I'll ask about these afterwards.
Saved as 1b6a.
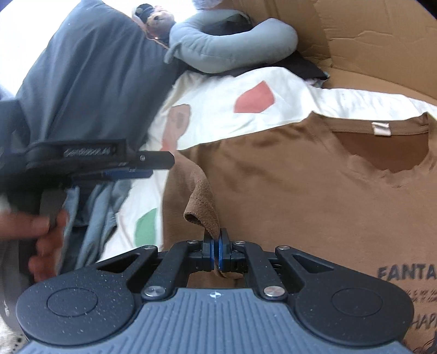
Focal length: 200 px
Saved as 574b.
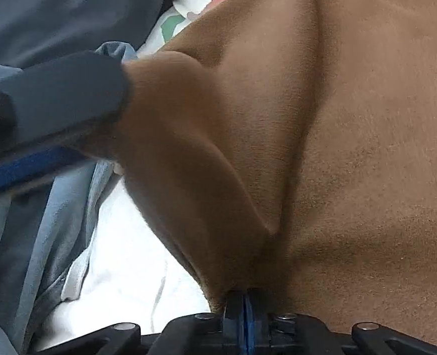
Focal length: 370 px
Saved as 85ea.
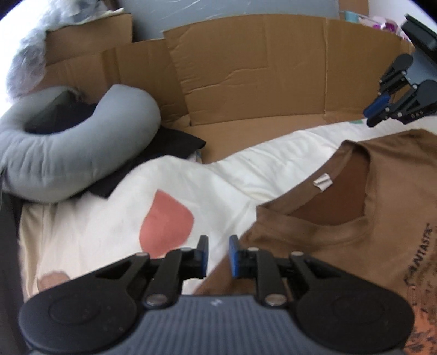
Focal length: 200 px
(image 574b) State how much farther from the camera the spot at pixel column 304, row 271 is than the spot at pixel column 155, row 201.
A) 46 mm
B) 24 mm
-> A) 46 mm
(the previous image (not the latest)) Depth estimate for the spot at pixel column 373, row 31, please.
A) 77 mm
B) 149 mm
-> B) 149 mm
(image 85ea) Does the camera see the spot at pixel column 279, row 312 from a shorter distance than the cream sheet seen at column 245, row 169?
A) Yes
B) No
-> A) Yes
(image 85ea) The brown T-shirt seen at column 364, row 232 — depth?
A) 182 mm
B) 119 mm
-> A) 182 mm
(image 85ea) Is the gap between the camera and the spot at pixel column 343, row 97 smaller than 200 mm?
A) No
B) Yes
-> A) No
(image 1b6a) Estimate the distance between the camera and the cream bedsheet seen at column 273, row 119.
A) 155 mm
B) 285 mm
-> B) 285 mm
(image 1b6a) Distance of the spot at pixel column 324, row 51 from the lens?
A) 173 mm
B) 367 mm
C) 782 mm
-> B) 367 mm
